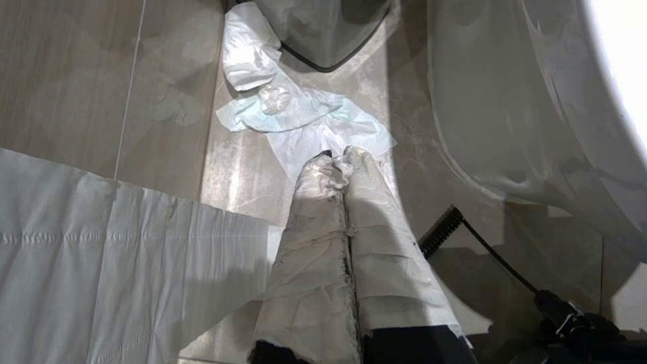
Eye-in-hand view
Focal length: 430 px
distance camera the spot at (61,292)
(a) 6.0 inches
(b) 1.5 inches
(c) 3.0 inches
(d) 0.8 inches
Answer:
(a) 6.0 inches
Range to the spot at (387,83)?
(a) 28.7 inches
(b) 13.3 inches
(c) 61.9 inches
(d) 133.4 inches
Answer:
(a) 28.7 inches
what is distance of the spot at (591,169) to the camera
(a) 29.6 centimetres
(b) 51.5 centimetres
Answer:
(a) 29.6 centimetres
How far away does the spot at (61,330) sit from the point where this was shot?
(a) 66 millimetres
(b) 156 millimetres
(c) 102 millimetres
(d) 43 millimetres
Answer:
(b) 156 millimetres
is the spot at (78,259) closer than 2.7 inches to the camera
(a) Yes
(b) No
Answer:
(b) No
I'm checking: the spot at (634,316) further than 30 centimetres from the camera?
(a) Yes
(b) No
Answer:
(a) Yes
